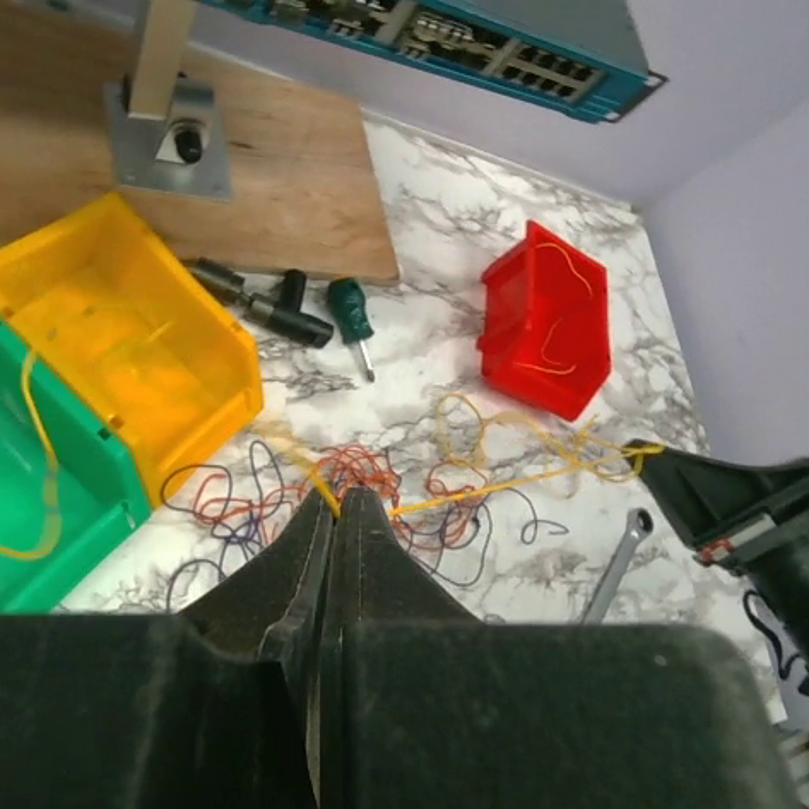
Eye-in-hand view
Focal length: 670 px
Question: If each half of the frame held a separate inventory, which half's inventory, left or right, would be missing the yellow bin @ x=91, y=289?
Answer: right

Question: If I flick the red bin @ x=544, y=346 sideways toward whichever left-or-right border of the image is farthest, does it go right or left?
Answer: left

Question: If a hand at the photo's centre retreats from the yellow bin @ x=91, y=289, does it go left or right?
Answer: right

